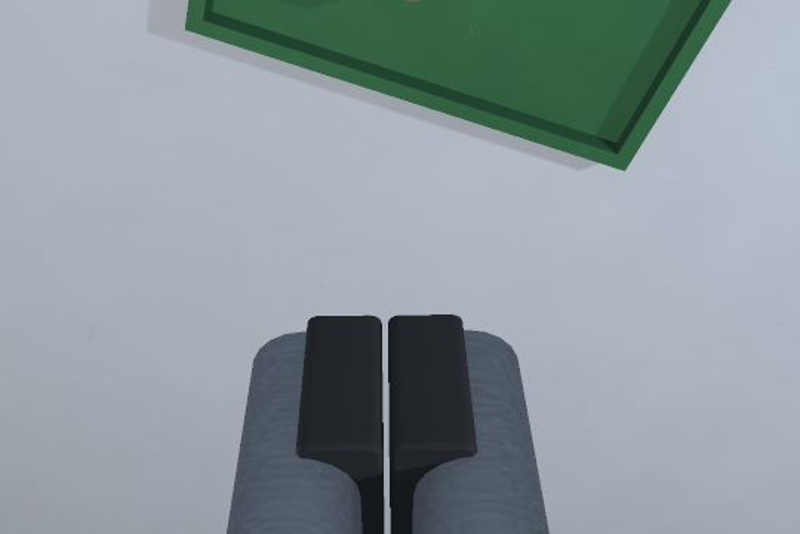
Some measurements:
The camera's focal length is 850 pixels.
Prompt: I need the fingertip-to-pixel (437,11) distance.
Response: roughly 23.1cm

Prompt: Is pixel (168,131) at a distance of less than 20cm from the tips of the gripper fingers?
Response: no

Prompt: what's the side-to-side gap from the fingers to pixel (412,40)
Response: 1.3cm to the right

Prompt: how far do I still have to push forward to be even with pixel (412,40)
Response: roughly 22.8cm

